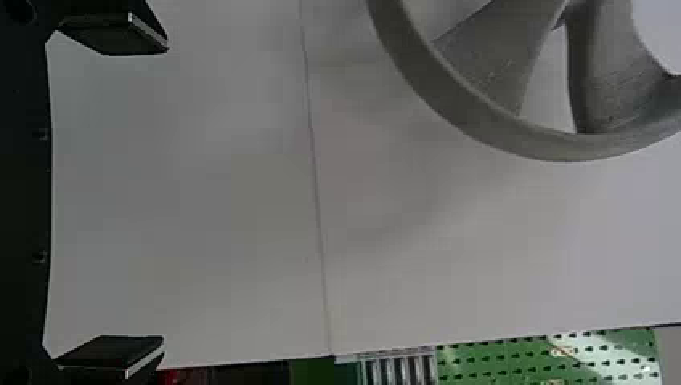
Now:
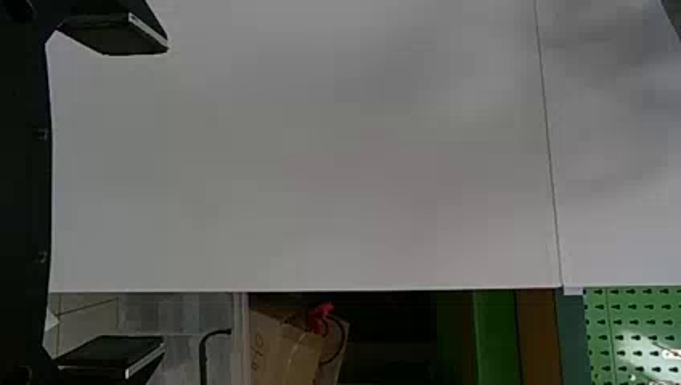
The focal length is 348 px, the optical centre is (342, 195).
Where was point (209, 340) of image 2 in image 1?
out of view
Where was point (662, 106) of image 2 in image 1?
[439, 137]
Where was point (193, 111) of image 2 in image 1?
out of view
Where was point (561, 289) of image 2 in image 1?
[333, 357]
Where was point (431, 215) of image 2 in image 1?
[178, 276]
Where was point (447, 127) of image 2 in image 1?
[199, 165]
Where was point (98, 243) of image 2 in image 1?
out of view
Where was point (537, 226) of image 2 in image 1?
[302, 284]
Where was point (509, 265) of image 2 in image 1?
[271, 333]
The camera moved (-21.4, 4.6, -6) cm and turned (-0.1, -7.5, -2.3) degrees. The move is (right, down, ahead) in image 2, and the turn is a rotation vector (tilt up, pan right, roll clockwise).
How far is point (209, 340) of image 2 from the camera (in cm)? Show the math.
Same point in image 1: out of view, so can't triangulate
Estimated depth ≈ 70.7 cm
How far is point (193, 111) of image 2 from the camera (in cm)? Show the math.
Same point in image 1: out of view, so can't triangulate
Estimated depth ≈ 45.2 cm
